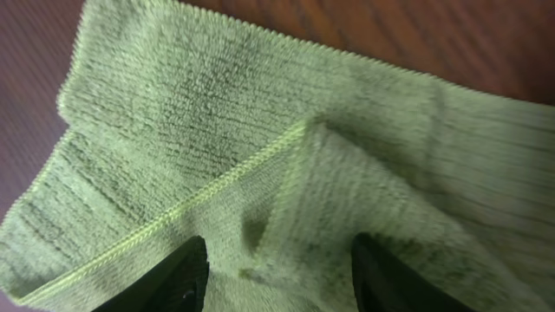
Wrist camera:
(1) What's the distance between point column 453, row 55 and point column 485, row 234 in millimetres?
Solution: Straight line: 74mm.
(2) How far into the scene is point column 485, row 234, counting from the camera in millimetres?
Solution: About 110mm.
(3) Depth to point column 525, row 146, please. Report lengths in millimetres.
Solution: Point column 525, row 146 sits about 110mm away.
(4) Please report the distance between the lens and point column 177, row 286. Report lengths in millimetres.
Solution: Around 69mm.
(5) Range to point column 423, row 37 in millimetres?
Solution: That's 120mm.
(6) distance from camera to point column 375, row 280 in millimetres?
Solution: 74mm, roughly.
